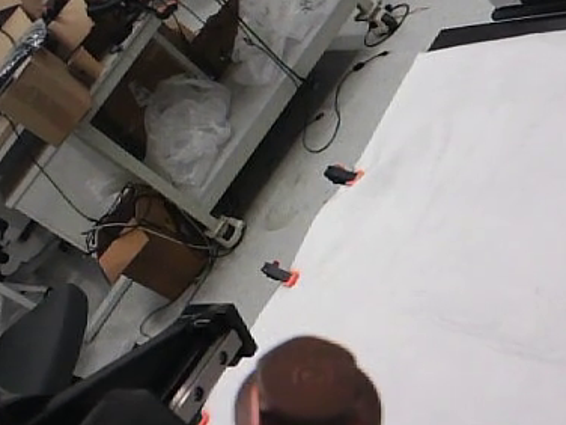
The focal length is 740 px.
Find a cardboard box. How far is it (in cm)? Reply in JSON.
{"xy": [45, 100], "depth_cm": 223.3}
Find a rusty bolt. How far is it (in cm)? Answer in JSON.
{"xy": [307, 409], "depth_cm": 9.8}
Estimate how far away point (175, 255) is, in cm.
272.1
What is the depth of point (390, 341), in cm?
60.1
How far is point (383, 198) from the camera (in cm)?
72.6
